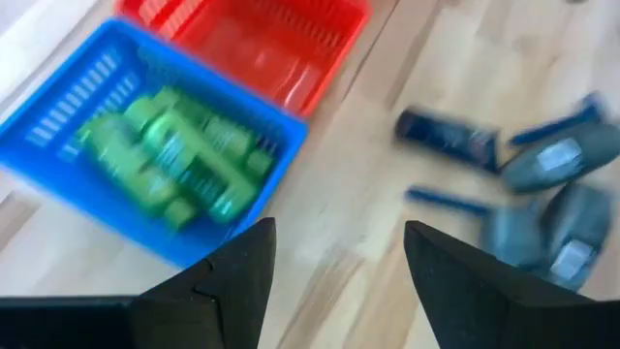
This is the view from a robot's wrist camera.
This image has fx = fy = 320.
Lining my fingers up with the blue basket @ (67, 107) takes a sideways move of 17 centimeters to the left.
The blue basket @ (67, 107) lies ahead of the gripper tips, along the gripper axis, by 11 centimeters.
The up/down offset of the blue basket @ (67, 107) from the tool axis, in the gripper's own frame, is 3 centimeters up.
